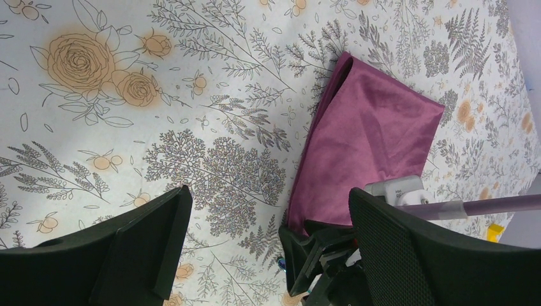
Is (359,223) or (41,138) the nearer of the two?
(359,223)

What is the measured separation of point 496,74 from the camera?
51.3 cm

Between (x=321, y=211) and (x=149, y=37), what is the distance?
10.97 inches

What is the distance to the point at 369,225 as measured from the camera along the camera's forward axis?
11.6 centimetres

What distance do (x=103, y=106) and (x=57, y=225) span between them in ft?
0.34

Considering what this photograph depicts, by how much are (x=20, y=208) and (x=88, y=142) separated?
0.07 metres

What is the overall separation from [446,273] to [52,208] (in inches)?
10.29

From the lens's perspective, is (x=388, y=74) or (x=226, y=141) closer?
(x=226, y=141)

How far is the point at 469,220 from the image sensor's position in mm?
624

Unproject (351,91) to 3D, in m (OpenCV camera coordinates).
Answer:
(0.093, -0.075, 0.318)

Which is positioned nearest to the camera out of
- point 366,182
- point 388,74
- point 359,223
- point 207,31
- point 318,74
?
point 359,223

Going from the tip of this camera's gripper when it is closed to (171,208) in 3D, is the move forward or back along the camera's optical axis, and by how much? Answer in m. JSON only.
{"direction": "back", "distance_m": 0.029}

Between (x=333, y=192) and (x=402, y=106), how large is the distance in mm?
152

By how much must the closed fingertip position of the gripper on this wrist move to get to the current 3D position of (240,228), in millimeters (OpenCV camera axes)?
(-33, 63, 160)

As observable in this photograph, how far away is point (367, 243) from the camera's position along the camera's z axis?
0.12 metres

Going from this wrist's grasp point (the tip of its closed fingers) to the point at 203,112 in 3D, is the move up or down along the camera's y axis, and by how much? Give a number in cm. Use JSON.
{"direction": "up", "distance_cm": 5.9}

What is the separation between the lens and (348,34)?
313 mm

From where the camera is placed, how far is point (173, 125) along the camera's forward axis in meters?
0.24

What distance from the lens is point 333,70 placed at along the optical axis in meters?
0.31

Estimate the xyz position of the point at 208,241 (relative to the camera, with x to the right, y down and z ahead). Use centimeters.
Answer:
(-6.8, 9.1, 29.2)

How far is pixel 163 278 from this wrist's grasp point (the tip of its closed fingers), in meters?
0.07

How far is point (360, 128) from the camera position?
14.20 inches

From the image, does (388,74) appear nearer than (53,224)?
No

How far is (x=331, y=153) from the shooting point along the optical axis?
348 mm

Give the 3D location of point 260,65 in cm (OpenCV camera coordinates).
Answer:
(-1.1, -8.9, 27.0)

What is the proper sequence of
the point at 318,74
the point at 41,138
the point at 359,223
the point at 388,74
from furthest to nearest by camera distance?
the point at 388,74, the point at 318,74, the point at 41,138, the point at 359,223

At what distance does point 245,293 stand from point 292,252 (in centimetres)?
9.4
